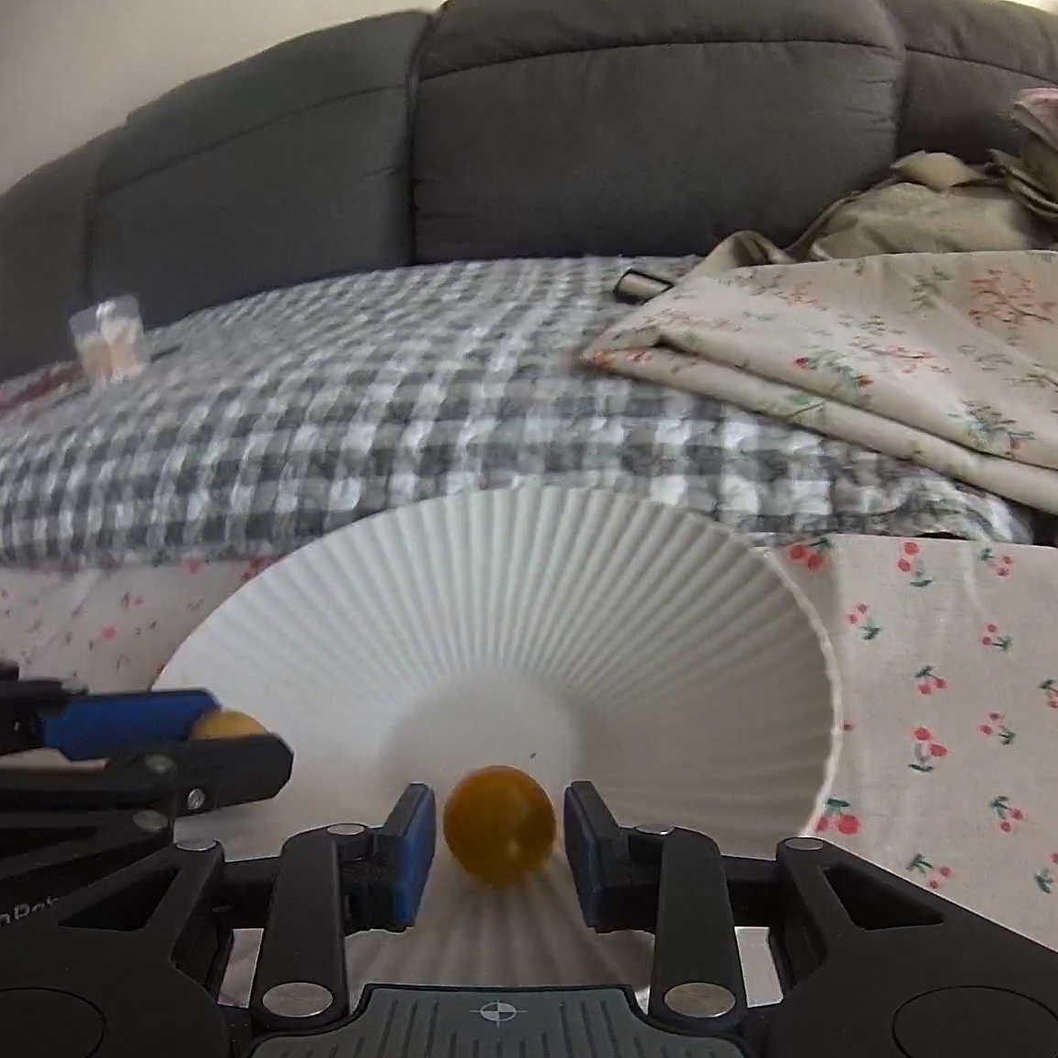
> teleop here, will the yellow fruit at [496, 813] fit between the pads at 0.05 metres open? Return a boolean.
true
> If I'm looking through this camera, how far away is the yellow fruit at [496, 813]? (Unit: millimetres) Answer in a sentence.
The estimated depth of the yellow fruit at [496, 813] from the camera is 138 millimetres.
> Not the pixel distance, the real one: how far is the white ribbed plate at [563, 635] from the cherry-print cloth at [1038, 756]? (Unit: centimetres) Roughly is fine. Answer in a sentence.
Measured in 3D, the distance from the white ribbed plate at [563, 635] to the cherry-print cloth at [1038, 756] is 17 centimetres.
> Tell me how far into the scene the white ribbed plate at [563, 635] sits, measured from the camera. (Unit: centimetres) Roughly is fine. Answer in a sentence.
From where the picture was taken, the white ribbed plate at [563, 635] is about 24 centimetres away.
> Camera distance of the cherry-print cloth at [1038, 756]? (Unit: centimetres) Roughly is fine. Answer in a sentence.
Along the camera's viewing axis, the cherry-print cloth at [1038, 756] is 17 centimetres out.
